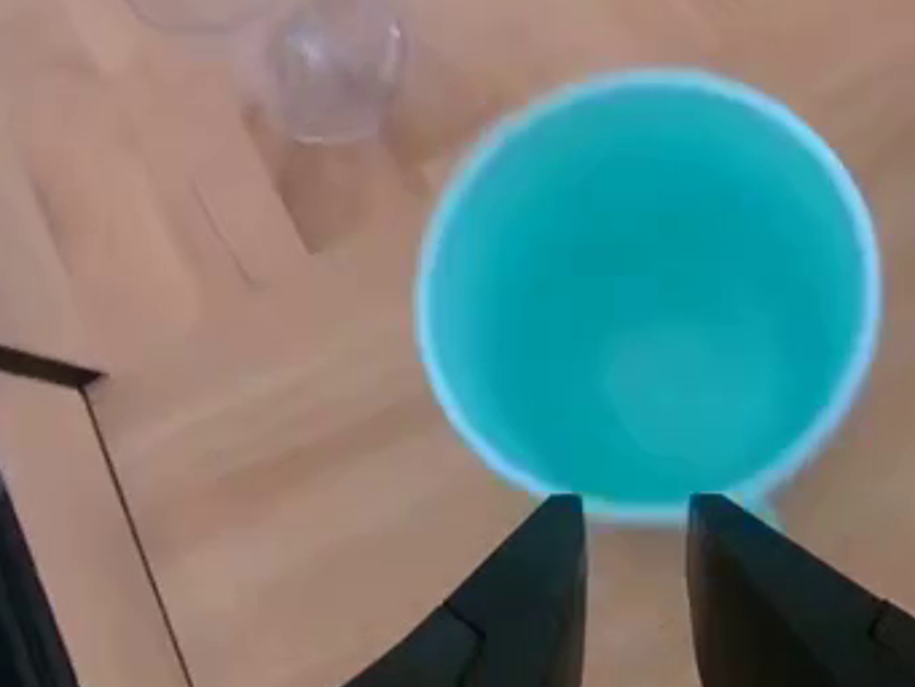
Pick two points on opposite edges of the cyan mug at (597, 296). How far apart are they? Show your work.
True size: about 8.3 cm
Edge pixels: (417, 296), (878, 296)
Apparent size = 878 - 417 = 461 px
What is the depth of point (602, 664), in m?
0.24
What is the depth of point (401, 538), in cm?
25.3
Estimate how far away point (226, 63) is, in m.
0.34
